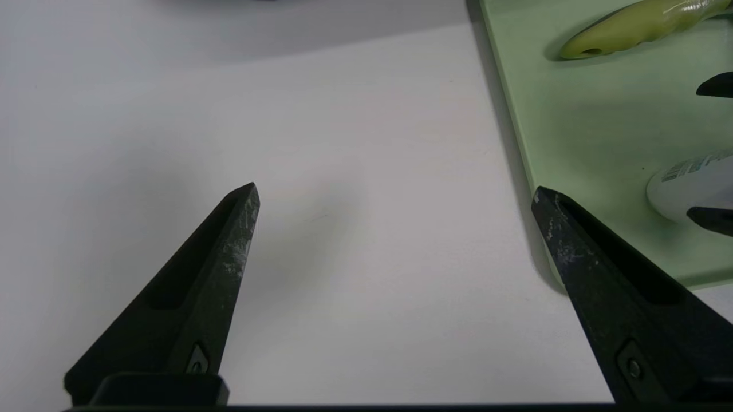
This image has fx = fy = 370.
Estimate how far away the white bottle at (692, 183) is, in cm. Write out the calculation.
True size ≈ 3.1 cm
Edges: (686, 160), (699, 207)
Size in the image = √((699 - 686)² + (207 - 160)²) = 49 px
Distance = focal length × true size / size in the image = 370 × 3.1 / 49 = 23.4 cm
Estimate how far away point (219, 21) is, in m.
0.289
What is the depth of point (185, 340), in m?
0.071
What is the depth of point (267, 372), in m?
0.241
